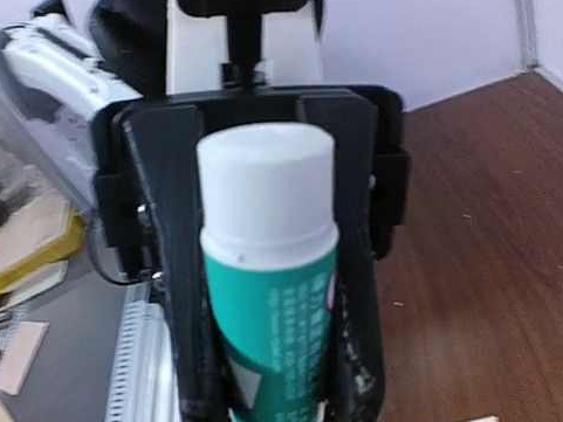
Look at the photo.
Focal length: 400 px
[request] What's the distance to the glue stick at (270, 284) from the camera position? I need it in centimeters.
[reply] 5.1 cm
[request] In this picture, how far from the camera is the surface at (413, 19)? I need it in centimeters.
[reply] 62.8 cm
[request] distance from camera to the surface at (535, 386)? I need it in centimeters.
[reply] 30.5 cm
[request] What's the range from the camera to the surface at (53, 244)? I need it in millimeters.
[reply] 758 mm
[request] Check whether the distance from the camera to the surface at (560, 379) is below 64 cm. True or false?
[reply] true
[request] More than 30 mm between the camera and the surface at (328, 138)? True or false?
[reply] true
